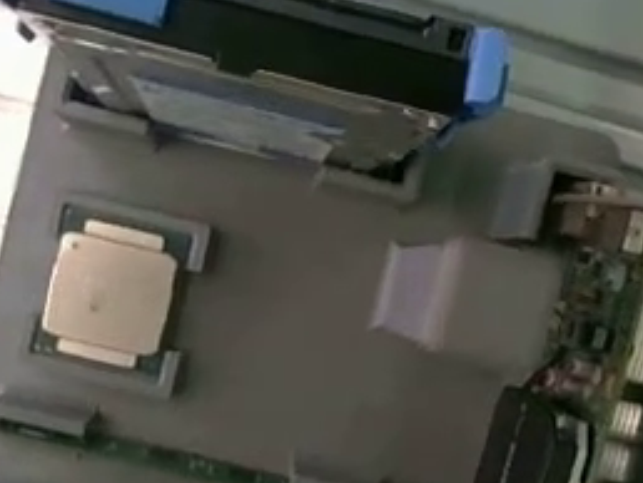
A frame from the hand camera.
Is distance camera to the point at (397, 277) smaller than 20 in?
[a] No
[b] Yes
Answer: b
what is distance of the point at (140, 265) to the camera
[a] 49.8 in
[b] 13.8 in
[c] 26.2 in
[d] 94.8 in
Answer: b
Find the distance between the point at (76, 394) and the camera.
[a] 9.2 in
[b] 14.1 in
Answer: b
Can you tell how far the point at (203, 240) is from the camera?
[a] 9.6 in
[b] 13.9 in
Answer: b
For the log: distance between the point at (73, 227) and the point at (203, 240)?
[a] 0.7 in
[b] 3.1 in
[c] 1.1 in
[d] 1.9 in
Answer: d
Along the viewing direction, how far away is the point at (73, 227)?
[a] 53.6 in
[b] 21.8 in
[c] 13.9 in
[d] 34.2 in
Answer: c
the depth at the point at (581, 180)?
[a] 6.8 in
[b] 13.5 in
Answer: b
